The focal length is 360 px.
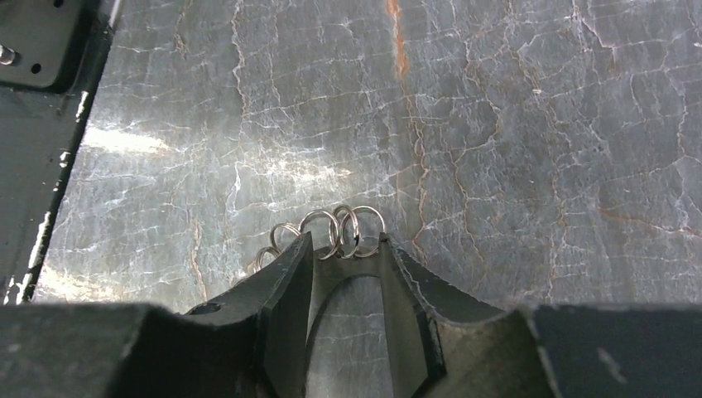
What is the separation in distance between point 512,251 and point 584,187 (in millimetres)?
42

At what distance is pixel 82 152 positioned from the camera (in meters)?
0.193

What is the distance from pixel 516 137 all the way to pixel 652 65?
0.068 m

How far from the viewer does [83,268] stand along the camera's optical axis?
0.599 ft

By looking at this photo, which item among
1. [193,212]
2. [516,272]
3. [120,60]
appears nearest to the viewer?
[516,272]

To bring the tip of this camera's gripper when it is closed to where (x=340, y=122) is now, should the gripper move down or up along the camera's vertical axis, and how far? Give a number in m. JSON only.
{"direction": "up", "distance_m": 0.055}

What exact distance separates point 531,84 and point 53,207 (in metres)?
0.251

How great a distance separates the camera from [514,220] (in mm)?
158

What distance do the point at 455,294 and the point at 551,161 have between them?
107mm

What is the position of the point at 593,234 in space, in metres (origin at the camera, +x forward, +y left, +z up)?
(0.152, -0.105, -0.015)

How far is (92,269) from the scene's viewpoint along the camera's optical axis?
182mm

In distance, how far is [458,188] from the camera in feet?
0.535

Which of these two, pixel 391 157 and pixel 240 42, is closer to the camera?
pixel 391 157

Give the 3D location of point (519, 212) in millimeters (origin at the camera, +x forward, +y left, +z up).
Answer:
(158, -75, -5)

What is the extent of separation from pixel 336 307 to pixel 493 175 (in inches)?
3.66

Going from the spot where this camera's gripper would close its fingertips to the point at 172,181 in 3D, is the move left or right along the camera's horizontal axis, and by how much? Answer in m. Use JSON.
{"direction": "left", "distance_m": 0.089}

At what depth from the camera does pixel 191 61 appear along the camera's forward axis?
19.3cm

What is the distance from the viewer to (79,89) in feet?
0.654

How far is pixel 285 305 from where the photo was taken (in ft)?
0.260

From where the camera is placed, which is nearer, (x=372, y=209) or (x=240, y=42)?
(x=372, y=209)

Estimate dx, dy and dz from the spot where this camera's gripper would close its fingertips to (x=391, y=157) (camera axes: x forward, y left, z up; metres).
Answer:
(0.020, -0.022, 0.037)

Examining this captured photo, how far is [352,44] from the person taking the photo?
0.182m

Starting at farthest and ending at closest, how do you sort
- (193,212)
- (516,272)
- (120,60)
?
(120,60) → (193,212) → (516,272)

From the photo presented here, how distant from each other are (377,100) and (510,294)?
107 mm

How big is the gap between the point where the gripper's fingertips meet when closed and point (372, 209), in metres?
0.025

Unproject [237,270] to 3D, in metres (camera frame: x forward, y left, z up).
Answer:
(0.171, 0.054, -0.034)
